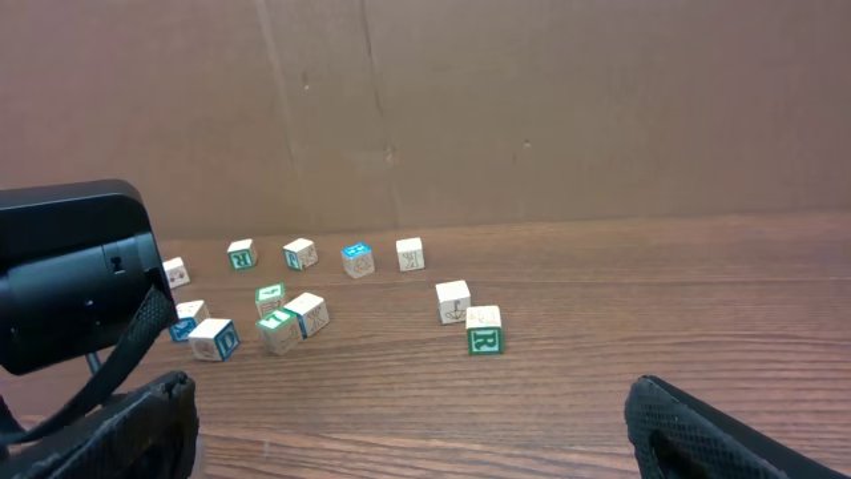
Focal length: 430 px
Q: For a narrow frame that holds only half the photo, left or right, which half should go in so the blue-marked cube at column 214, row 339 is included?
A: left
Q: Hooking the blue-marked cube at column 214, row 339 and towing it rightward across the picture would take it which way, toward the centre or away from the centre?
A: toward the centre
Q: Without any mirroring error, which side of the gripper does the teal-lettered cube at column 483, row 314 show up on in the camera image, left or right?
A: right
